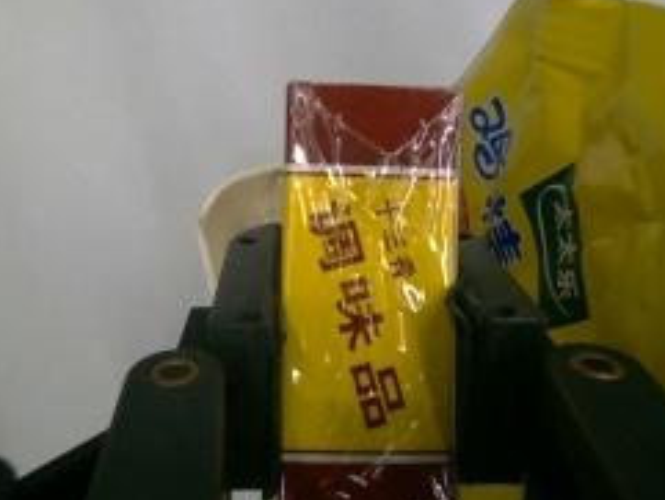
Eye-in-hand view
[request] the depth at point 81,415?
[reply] approximately 26.4 centimetres
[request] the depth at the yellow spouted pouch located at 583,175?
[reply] approximately 12.3 centimetres
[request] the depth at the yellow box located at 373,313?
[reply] approximately 8.8 centimetres
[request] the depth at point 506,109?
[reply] approximately 16.0 centimetres
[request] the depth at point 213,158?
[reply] approximately 29.0 centimetres
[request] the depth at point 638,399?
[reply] approximately 6.6 centimetres
